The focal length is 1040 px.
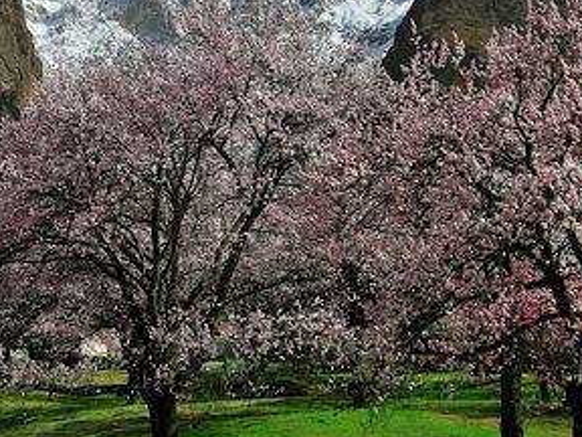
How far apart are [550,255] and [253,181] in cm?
969

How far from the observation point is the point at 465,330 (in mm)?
22507

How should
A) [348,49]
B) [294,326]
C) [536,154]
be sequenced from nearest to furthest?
[536,154] → [294,326] → [348,49]

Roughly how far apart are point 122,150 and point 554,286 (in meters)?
10.3

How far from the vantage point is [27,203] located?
23.8 meters

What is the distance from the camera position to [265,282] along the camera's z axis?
1213 inches

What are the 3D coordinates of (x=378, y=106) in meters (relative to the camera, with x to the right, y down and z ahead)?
(2.58, -3.34, 31.43)

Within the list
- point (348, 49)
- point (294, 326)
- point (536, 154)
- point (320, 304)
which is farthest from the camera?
point (348, 49)

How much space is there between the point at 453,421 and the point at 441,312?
1414cm

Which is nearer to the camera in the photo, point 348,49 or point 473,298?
point 473,298

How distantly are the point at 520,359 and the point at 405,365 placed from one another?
2524mm

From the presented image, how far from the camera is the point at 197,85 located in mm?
25479

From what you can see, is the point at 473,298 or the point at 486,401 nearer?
the point at 473,298

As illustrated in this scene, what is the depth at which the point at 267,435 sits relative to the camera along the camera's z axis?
31260mm

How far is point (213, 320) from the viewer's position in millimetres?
25884

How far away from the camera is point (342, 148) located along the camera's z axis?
81.8 feet

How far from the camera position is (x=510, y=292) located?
2053 cm

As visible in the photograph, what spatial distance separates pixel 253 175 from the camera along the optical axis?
2651 cm

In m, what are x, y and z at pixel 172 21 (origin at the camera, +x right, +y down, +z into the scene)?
(-3.21, -5.38, 28.15)

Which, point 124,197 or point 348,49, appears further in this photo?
point 348,49

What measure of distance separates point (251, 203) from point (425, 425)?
384 inches

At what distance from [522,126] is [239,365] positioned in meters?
8.33

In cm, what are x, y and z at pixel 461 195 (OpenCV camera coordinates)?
(325, -47, 2070)
